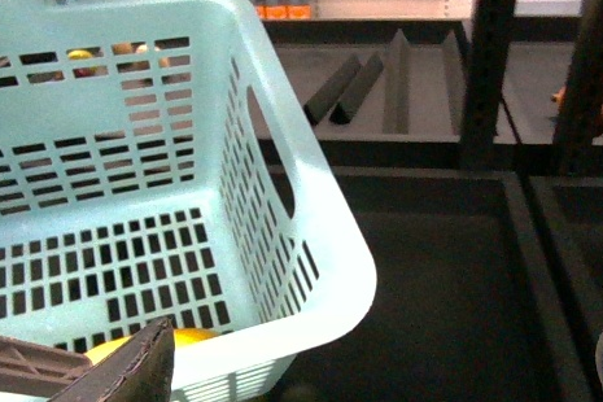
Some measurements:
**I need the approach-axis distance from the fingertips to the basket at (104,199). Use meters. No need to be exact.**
0.34m.

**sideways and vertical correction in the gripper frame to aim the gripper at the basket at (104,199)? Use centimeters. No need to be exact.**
22cm left, then 14cm down.

